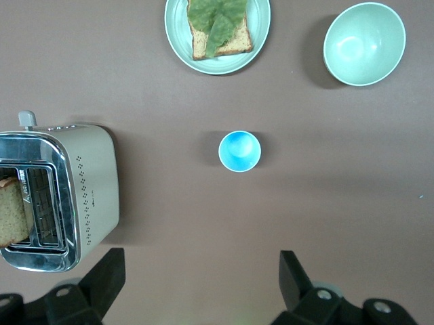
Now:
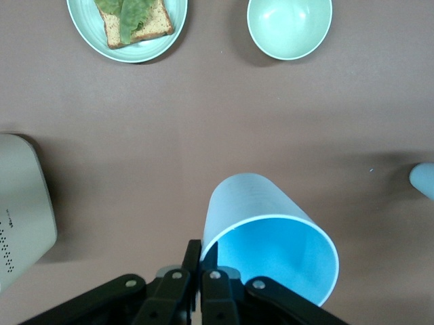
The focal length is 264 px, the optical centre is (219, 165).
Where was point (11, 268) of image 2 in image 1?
[89, 242]
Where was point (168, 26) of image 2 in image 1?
[248, 45]
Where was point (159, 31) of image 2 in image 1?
[239, 49]
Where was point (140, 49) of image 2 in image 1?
[218, 63]
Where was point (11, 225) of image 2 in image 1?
[93, 204]
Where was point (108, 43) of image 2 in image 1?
[193, 55]
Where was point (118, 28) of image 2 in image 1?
[204, 43]
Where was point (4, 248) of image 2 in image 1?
[87, 223]
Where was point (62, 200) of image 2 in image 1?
[127, 188]
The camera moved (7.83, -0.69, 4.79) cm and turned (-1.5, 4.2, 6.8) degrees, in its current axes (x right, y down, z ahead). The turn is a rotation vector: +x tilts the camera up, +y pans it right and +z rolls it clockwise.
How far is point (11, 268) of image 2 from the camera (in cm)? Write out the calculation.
In image 1: (89, 242)
Lens distortion: small
With the camera's turn undone = (89, 242) rotated by (1.5, -4.2, -6.8) degrees = (75, 254)
Shift in x = 75 - 11 = 64 px
Pixels from centre = 75 - 219 = -144 px
Depth = (focal length * move right - pixels from centre * move ahead) / shift = (264 * 7.83 - (-144) * 4.79) / 64 = (2067.12 - (-689.76)) / 64 = 2756.88 / 64 = 43.1 cm
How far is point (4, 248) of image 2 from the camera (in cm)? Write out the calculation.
In image 1: (87, 223)
Lens distortion: small
With the camera's turn undone = (87, 223) rotated by (1.5, -4.2, -6.8) degrees = (71, 235)
Shift in x = 71 - 4 = 67 px
Pixels from centre = 71 - 219 = -148 px
Depth = (focal length * move right - pixels from centre * move ahead) / shift = (264 * 7.83 - (-148) * 4.79) / 67 = (2067.12 - (-708.92)) / 67 = 2776.04 / 67 = 41.4 cm
